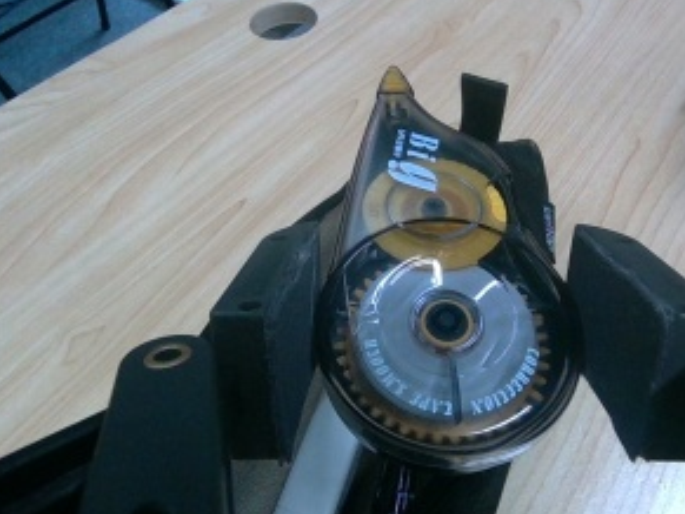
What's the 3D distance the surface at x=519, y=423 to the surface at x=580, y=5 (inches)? 14.7in
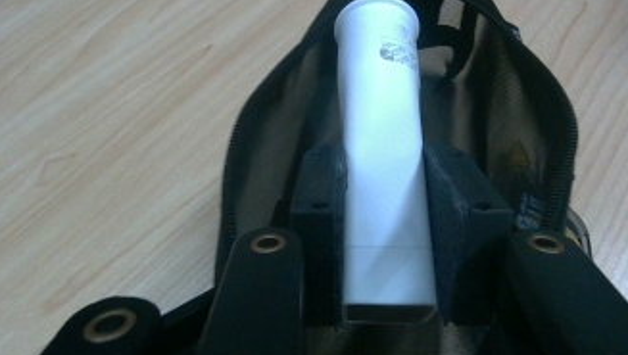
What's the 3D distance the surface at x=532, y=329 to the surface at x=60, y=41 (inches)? 11.3in
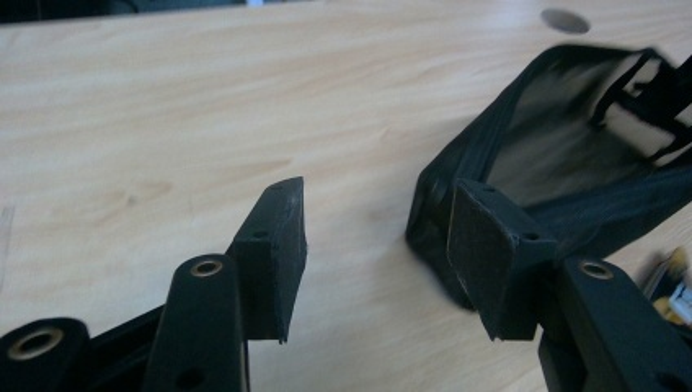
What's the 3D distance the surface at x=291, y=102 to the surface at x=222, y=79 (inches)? 2.3in
